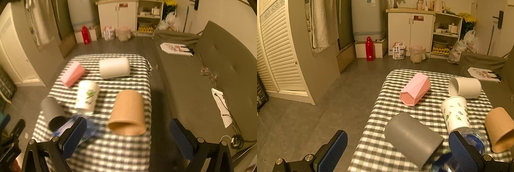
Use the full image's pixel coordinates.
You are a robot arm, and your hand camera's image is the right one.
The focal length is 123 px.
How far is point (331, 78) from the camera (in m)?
1.332
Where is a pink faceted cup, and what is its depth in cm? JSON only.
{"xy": [415, 89], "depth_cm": 32.7}
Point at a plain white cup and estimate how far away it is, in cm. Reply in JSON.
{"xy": [465, 87], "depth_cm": 32.9}
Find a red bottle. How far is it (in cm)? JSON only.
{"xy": [370, 49], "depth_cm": 175.2}
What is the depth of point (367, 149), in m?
0.237
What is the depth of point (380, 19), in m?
1.563
